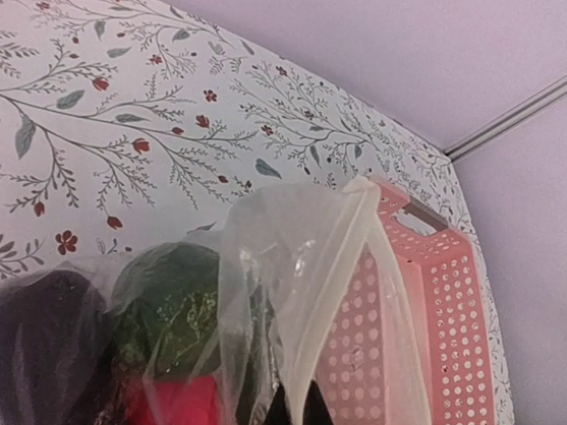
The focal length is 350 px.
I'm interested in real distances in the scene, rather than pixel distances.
Please estimate how far the point at column 37, row 40 lies from the point at column 562, row 268. Roughly is fine. Answer in a sentence.
Measured point to point, the point at column 37, row 40 and the point at column 562, row 268 are 887 mm apart.
distance camera the point at column 562, row 268
Roughly is fine. Answer in a sentence.
From the viewpoint of this photo, the point at column 562, row 268 is 536 mm away.
how far away is the point at column 529, row 387 from the camera in this shot
Roughly is fine. Answer in a sentence.
The point at column 529, row 387 lies at roughly 527 mm from the camera.
What's the distance from my viewpoint to the point at column 37, row 40? Roughly is fine. Answer in a sentence.
The distance between the lens and the point at column 37, row 40 is 240 mm.
From where this photo was taken, how far away is the point at column 466, row 134? Roughly is fine. Answer in a sentence.
From the viewpoint of this photo, the point at column 466, row 134 is 731 mm away.
